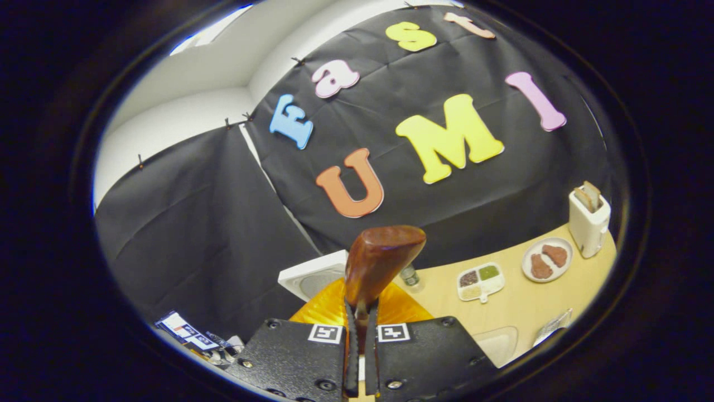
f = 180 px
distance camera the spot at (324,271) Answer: 34.0 cm.
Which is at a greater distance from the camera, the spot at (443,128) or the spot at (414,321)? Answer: The spot at (443,128).
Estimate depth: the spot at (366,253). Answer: 7.4 cm.
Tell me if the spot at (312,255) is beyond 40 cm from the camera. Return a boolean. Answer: True
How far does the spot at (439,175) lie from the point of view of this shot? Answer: 65.1 cm.
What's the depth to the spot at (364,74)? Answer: 60.5 cm.
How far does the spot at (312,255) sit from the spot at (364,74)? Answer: 105.9 cm.
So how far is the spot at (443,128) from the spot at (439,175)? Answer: 21.7 cm.
